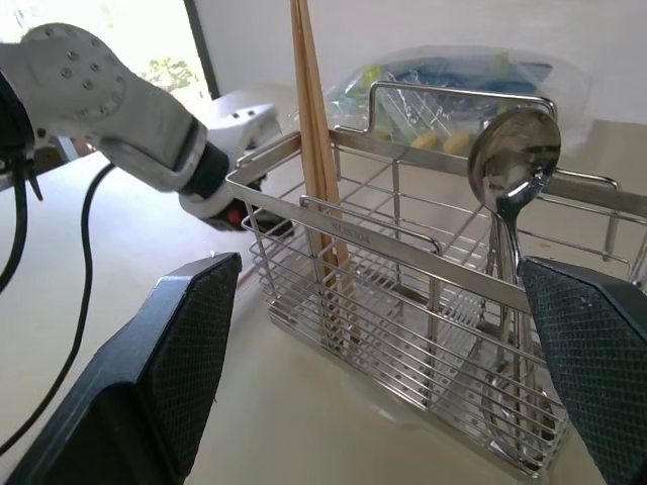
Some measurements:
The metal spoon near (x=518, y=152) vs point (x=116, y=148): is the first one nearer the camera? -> yep
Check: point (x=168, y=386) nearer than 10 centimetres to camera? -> yep
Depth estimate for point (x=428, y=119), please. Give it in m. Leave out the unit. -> 0.540
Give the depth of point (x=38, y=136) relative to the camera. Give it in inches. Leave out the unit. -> 9.3
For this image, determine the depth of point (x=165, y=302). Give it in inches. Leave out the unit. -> 2.8
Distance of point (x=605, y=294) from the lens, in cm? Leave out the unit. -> 7.2
